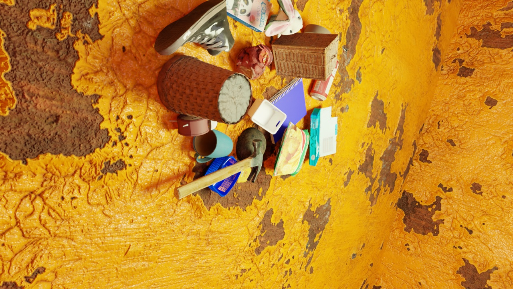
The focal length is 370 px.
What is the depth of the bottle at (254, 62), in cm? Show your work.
Endpoints: (236, 61), (272, 61)
Actual span ≈ 10.8 cm
Span in the image = 272 − 236 = 36 px
Distance = focal length × actual span ÷ span in the image = 370 × 10.8 ÷ 36 = 111.0 cm
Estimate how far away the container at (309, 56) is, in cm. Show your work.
Endpoints: (272, 53), (337, 53)
Actual span ≈ 21.0 cm
Span in the image = 337 − 272 = 65 px
Distance = focal length × actual span ÷ span in the image = 370 × 21.0 ÷ 65 = 119.5 cm
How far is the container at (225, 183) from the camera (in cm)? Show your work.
Endpoints: (233, 157), (211, 190)
Actual span ≈ 12.3 cm
Span in the image = √((233 − 211)² + (190 − 157)²) = 40 px
Distance = focal length × actual span ÷ span in the image = 370 × 12.3 ÷ 40 = 113.8 cm
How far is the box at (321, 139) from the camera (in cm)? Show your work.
Endpoints: (317, 108), (315, 165)
Actual span ≈ 24.0 cm
Span in the image = √((317 − 315)² + (165 − 108)²) = 57 px
Distance = focal length × actual span ÷ span in the image = 370 × 24.0 ÷ 57 = 155.8 cm
